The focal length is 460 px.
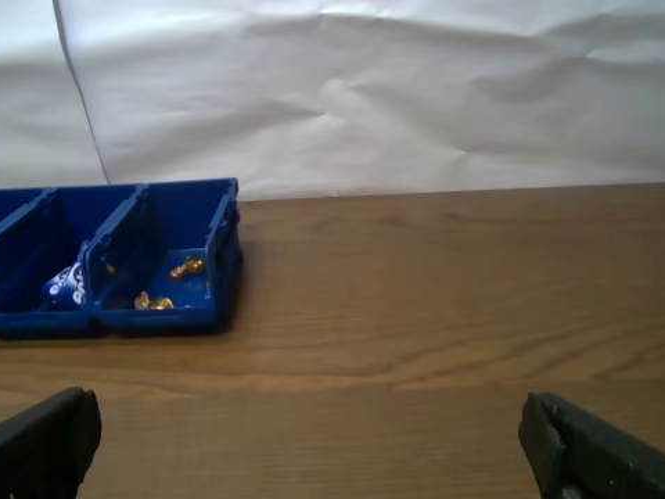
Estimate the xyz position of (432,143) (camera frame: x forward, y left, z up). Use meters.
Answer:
(0.584, -0.127, 0.135)

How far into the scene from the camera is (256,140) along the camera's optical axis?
1.864 feet

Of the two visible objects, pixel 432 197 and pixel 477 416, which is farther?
pixel 432 197

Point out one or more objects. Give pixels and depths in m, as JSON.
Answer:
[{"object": "tray", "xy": [223, 229], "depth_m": 0.391}, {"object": "white paper backdrop", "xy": [401, 97], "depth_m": 0.551}]

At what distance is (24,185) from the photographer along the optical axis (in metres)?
0.59

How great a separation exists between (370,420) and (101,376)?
8.13 inches

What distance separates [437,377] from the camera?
333 millimetres

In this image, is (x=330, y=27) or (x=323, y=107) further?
(x=323, y=107)

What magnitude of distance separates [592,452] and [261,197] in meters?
0.56

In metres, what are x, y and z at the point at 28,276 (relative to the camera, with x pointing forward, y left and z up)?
(0.405, 0.281, -0.025)

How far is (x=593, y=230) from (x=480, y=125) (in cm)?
18.3

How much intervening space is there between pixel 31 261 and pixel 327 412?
31.4cm

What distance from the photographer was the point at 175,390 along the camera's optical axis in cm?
32.5

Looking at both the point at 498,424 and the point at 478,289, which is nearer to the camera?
the point at 498,424

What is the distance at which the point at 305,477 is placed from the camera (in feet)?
0.87

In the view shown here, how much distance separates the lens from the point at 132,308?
39.2 centimetres

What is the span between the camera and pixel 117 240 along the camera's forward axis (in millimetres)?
379

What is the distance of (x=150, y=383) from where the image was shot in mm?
331
